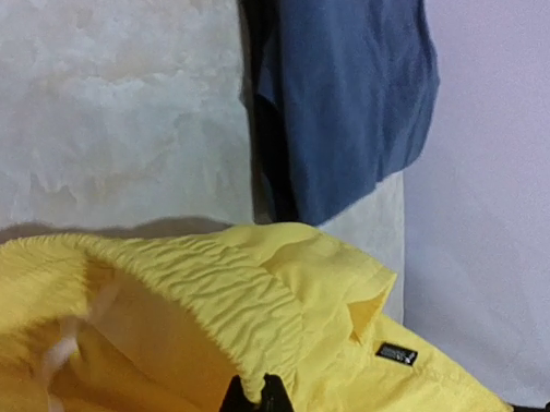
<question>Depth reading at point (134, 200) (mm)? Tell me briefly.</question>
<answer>Depth: 170 millimetres.</answer>
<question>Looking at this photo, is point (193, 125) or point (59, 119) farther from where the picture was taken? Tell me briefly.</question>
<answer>Probably point (193, 125).</answer>
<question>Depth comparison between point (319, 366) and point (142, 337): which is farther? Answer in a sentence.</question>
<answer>Point (319, 366) is further.</answer>
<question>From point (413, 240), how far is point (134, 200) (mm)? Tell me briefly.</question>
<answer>About 549 millimetres, straight-line.</answer>
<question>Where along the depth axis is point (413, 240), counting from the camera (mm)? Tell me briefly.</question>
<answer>619 millimetres.</answer>
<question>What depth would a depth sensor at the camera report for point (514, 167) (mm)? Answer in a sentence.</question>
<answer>Its depth is about 488 millimetres.</answer>
